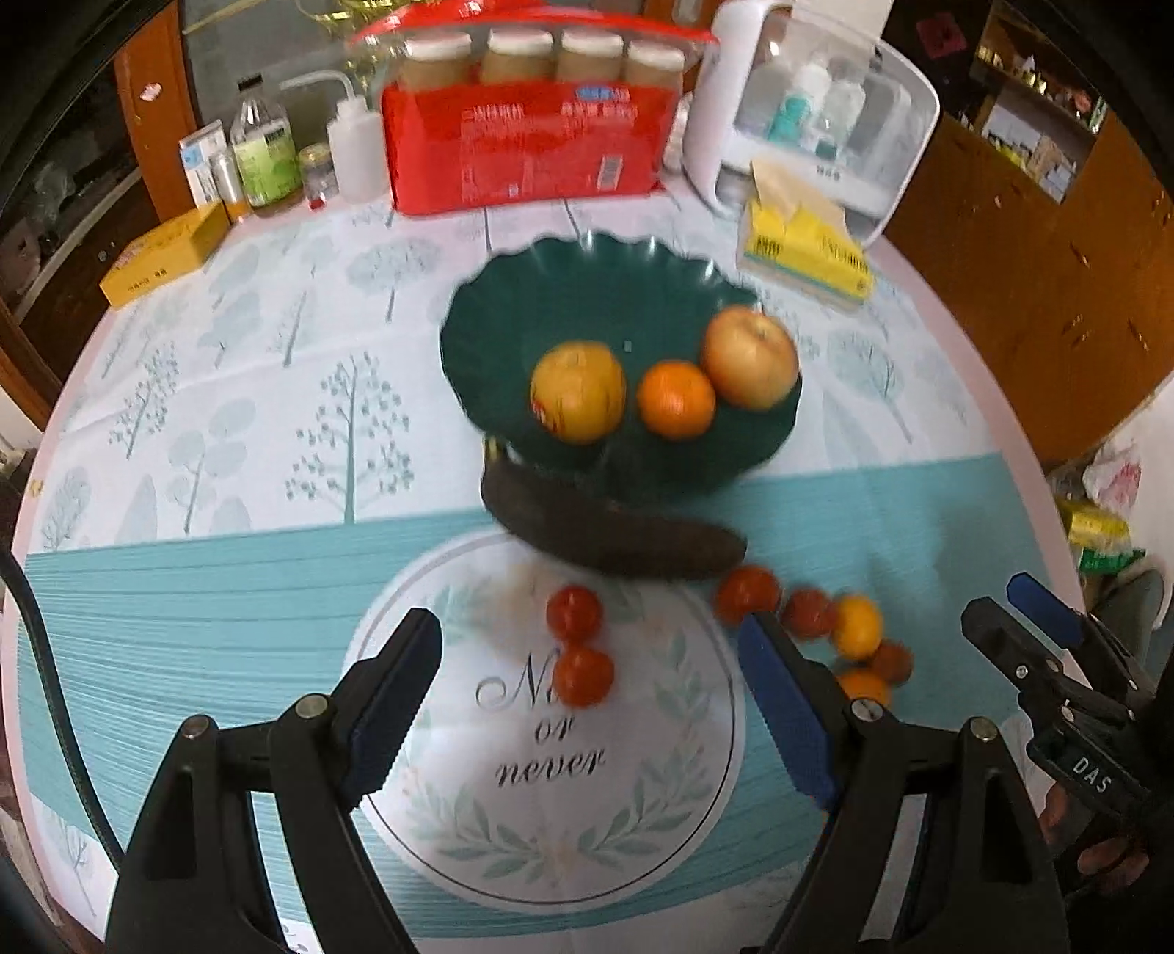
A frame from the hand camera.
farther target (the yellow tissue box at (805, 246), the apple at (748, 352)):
yellow tissue box
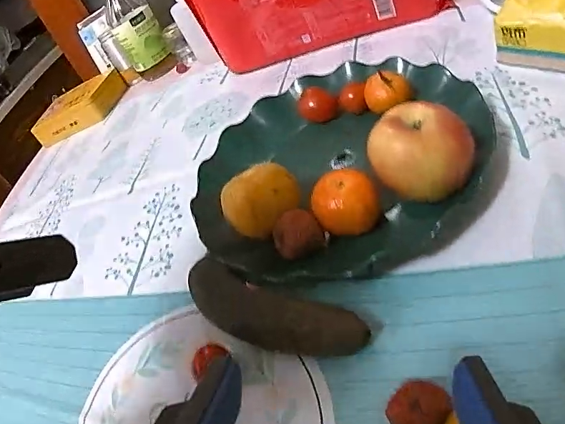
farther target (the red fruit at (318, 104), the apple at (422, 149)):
red fruit
